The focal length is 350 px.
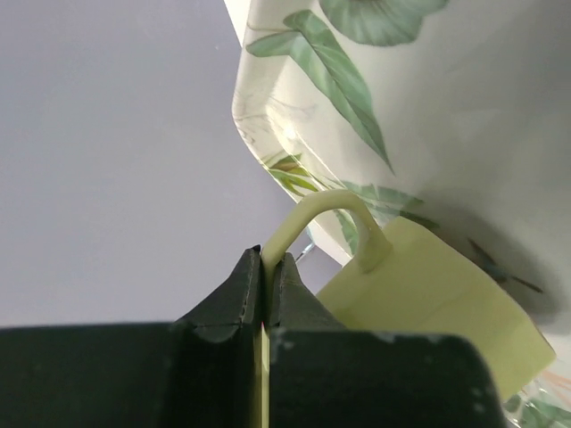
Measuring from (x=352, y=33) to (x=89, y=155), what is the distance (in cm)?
14.5

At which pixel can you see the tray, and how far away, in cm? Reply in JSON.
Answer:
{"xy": [446, 116], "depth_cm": 9.9}

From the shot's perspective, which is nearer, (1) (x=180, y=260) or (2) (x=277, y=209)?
(1) (x=180, y=260)

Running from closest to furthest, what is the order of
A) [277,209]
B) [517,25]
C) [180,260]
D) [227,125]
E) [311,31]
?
1. [517,25]
2. [311,31]
3. [227,125]
4. [180,260]
5. [277,209]

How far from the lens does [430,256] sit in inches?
5.01

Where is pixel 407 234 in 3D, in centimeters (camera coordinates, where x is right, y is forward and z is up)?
(4.8, 13.7, -0.7)

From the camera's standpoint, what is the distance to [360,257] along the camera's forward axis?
0.14 metres

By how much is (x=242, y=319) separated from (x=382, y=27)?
8.3 cm

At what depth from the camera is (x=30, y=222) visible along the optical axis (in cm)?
17.9

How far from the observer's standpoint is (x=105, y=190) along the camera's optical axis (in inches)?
7.79

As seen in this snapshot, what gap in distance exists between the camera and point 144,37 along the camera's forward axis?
17.1 centimetres

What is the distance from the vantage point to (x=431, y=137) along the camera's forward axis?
110 mm

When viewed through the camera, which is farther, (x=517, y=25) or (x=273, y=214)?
(x=273, y=214)

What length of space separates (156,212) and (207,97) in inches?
3.25

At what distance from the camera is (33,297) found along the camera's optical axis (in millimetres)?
205

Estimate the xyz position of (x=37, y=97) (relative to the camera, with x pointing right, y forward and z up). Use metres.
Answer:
(-0.106, 0.150, 0.052)

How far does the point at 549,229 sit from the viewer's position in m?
0.10

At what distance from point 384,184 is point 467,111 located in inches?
2.63
